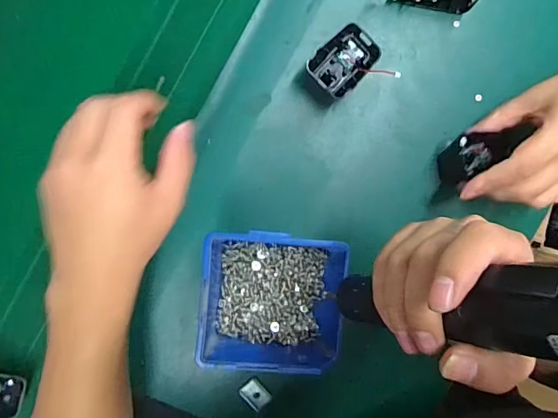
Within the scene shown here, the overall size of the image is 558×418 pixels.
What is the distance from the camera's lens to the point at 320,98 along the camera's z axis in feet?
1.321

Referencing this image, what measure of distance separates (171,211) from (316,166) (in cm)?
16.2

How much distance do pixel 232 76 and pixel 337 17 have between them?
0.114 metres

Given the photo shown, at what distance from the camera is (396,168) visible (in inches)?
16.12

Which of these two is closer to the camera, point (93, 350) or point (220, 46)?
point (93, 350)

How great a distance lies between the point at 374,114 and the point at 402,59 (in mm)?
59

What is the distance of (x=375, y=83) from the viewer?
0.403 meters

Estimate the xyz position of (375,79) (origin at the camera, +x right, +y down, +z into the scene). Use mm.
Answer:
(92, -124, 402)

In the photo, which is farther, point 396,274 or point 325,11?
point 325,11

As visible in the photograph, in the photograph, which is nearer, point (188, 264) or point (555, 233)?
point (188, 264)

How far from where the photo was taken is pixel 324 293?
1.277 feet

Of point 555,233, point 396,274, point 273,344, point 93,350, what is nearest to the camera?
point 396,274

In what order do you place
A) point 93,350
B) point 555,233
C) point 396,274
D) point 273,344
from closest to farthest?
point 396,274, point 93,350, point 273,344, point 555,233

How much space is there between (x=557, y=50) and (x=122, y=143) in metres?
0.420

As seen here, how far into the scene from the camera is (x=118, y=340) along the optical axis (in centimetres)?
30.1

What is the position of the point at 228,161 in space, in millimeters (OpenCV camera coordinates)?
(-47, -44, 399)

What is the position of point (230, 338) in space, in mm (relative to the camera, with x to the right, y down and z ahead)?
(-44, 117, 386)

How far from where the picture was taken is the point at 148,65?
397mm

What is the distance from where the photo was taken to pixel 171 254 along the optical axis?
0.401 metres

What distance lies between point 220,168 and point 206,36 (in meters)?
0.123

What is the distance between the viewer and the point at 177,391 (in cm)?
40.2

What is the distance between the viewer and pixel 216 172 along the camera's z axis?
397 mm
